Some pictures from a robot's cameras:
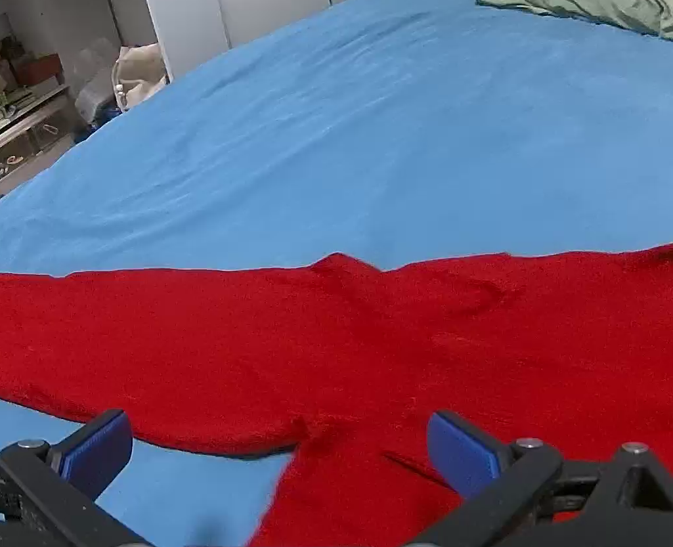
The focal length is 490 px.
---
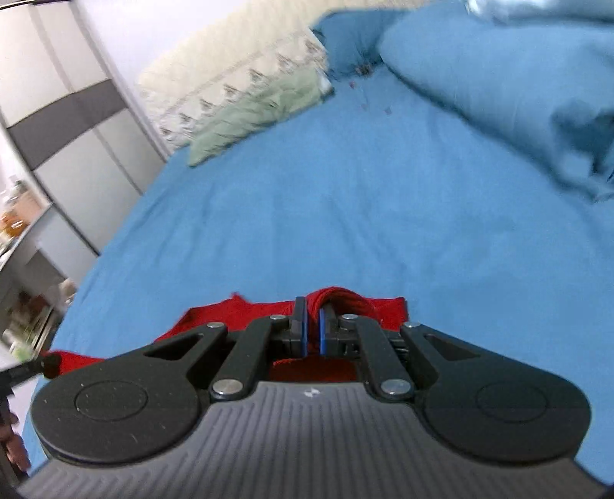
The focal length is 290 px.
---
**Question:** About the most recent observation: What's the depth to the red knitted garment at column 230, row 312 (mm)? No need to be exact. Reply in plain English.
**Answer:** Judging by eye, the red knitted garment at column 230, row 312 is 366 mm from the camera.

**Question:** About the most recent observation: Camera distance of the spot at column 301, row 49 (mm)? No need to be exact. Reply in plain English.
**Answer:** In camera coordinates, the spot at column 301, row 49 has a depth of 1160 mm.

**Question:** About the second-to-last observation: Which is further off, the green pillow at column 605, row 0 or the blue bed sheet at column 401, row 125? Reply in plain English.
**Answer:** Looking at the green pillow at column 605, row 0 and the blue bed sheet at column 401, row 125, the one further back is the green pillow.

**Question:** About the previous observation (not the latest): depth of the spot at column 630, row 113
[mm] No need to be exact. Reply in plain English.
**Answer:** The range from the camera to the spot at column 630, row 113 is 489 mm.

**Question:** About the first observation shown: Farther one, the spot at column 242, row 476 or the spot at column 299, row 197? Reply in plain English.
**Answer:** Of the spot at column 242, row 476 and the spot at column 299, row 197, the more remote from the camera is the spot at column 299, row 197.

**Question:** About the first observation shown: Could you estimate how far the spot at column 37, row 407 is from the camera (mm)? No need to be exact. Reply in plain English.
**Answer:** The spot at column 37, row 407 appears at a camera distance of 256 mm.

